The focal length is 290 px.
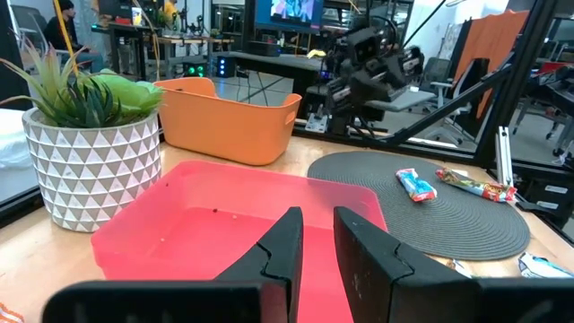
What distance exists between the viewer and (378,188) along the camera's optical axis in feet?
1.75

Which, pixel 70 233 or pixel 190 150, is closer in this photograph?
pixel 70 233

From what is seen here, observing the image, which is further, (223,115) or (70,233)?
(223,115)

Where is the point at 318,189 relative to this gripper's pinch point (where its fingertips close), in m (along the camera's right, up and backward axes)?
(0.028, -0.014, -0.270)

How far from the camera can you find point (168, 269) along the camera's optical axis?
0.22m

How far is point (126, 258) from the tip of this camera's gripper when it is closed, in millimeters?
187

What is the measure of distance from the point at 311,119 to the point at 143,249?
2.060ft

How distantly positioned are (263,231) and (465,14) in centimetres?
523.4

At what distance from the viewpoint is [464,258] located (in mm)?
370

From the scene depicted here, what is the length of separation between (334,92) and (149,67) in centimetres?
414.8

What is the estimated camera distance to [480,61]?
3287 millimetres

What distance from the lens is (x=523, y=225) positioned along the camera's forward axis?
0.47m

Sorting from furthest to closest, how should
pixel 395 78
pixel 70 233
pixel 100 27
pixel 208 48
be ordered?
pixel 208 48 → pixel 100 27 → pixel 395 78 → pixel 70 233

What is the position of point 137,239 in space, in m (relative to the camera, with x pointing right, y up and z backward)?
(-0.153, -0.075, -0.291)

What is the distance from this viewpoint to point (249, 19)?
3.982 ft

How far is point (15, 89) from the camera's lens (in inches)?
53.38

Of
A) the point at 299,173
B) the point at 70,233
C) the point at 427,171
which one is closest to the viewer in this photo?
the point at 70,233

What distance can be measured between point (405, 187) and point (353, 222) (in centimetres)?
48.9

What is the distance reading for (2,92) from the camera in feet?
4.40

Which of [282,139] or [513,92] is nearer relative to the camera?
[282,139]

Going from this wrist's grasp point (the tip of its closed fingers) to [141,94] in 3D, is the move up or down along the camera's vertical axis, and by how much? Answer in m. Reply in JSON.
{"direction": "up", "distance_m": 0.101}

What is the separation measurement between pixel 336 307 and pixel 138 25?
4.28 metres

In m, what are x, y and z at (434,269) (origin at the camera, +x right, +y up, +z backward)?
(0.031, -0.022, -0.061)

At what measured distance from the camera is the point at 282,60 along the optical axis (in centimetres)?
127.3

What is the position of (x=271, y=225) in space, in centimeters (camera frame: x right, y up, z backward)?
(-2.4, -8.2, -38.8)

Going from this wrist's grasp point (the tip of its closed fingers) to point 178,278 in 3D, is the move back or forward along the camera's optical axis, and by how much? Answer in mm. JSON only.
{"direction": "forward", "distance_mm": 112}

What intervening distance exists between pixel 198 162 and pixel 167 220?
0.270ft
